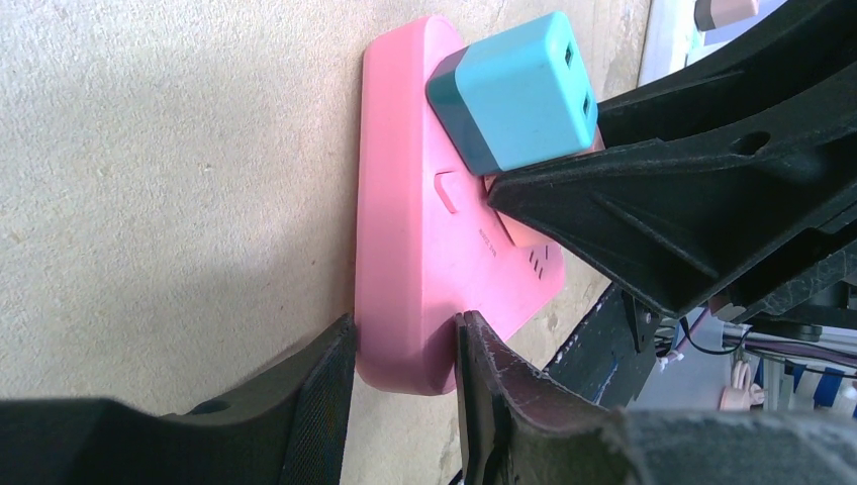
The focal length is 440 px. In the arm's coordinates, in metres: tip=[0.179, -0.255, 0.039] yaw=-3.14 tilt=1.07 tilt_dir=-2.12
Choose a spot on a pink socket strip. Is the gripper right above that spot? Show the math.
Pink socket strip: at (445, 267)
Going straight down, the gripper lands at: (411, 317)
Offset right in the picture ≈ 0.006 m
Offset up in the picture ≈ 0.017 m
Picture right, in the arm's axes = (cos(yaw), sin(yaw)) = (cos(-3.14), sin(-3.14)) = (-1.000, -0.002)
Picture up, in the arm's axes = (-sin(yaw), cos(yaw)) = (0.002, -1.000)
Move = offset right × picture right + offset up × picture up = 0.006 × (-1.000, -0.002) + 0.017 × (0.002, -1.000) = (-0.006, -0.017) m
Goal = tip + move = (0.179, -0.255) + (-0.006, -0.017) = (0.173, -0.272) m
Length of the move = √((-0.006)² + (-0.017)²) = 0.018 m
Lined up (within 0.02 m)? 0.018 < 0.02, so yes
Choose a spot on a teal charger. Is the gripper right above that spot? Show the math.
Teal charger: at (509, 95)
Going straight down, the gripper lands at: (411, 317)
Offset right in the picture ≈ 0.008 m
Offset up in the picture ≈ 0.070 m
Picture right, in the arm's axes = (cos(yaw), sin(yaw)) = (cos(-3.14), sin(-3.14)) = (-1.000, -0.002)
Picture up, in the arm's axes = (-sin(yaw), cos(yaw)) = (0.002, -1.000)
Move = offset right × picture right + offset up × picture up = 0.008 × (-1.000, -0.002) + 0.070 × (0.002, -1.000) = (-0.008, -0.070) m
Goal = tip + move = (0.179, -0.255) + (-0.008, -0.070) = (0.171, -0.325) m
Length of the move = √((-0.008)² + (-0.070)²) = 0.070 m
Lined up (within 0.02 m)? 0.070 ≥ 0.02, so no
